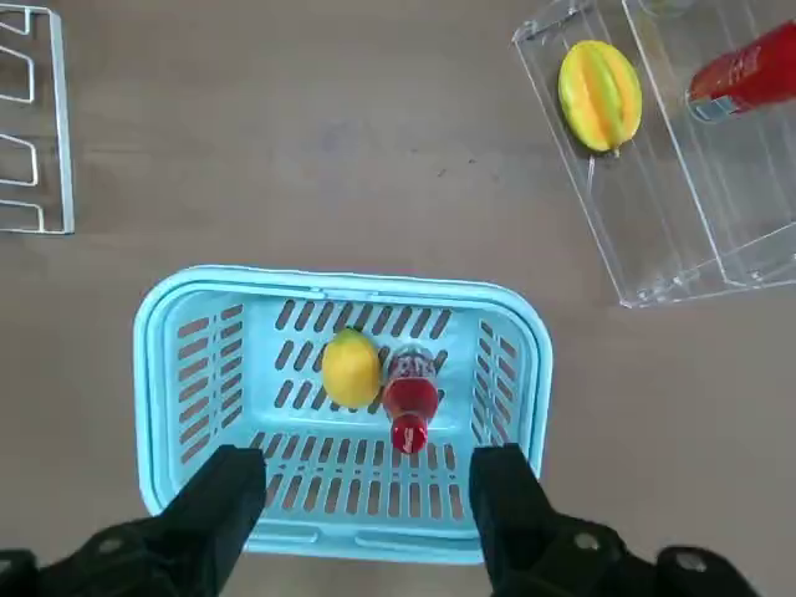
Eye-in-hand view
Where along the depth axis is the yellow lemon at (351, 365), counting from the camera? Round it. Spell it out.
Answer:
Twenty inches.
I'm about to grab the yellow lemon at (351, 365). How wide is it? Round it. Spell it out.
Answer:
Two inches.
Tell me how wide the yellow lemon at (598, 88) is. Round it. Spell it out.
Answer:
Three inches.
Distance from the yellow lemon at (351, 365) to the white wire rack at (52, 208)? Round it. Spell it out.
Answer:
Fifteen inches.
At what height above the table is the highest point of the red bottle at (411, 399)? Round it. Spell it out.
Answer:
Seven inches.
